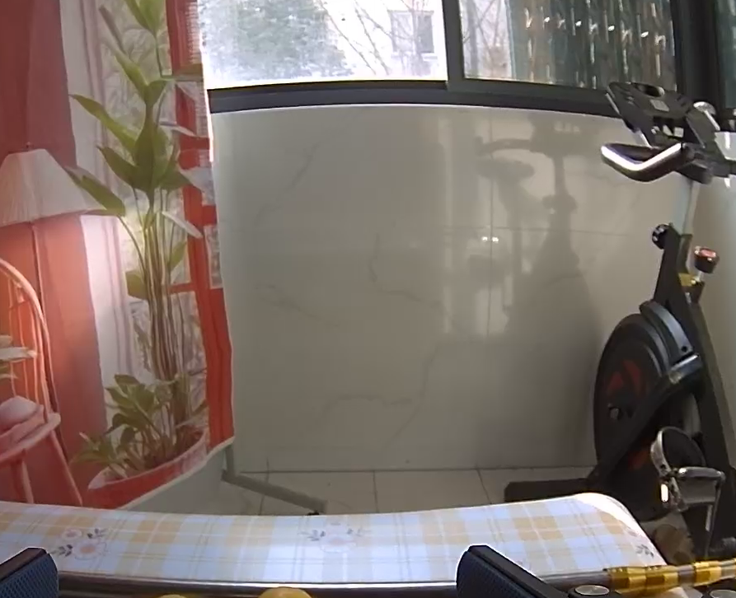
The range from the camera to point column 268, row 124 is 1.46 meters.
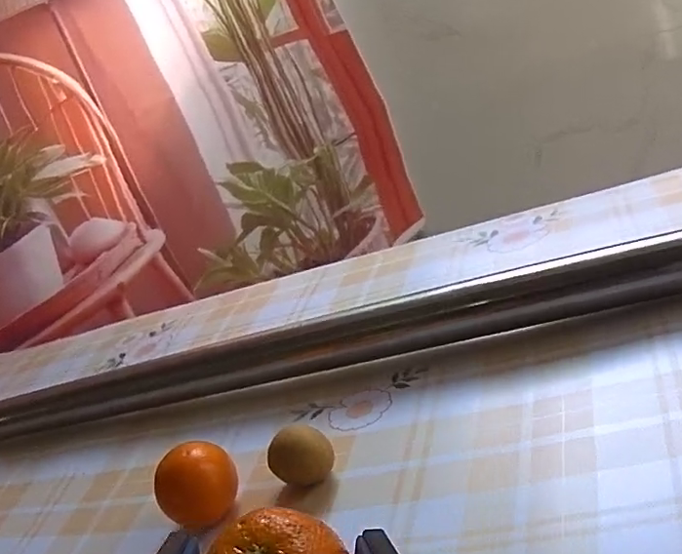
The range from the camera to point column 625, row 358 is 0.29 meters.
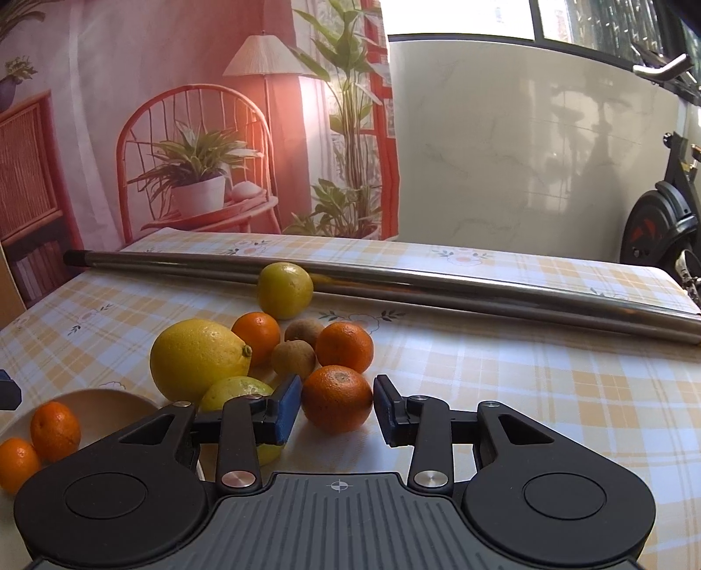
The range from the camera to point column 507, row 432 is 0.08 meters.
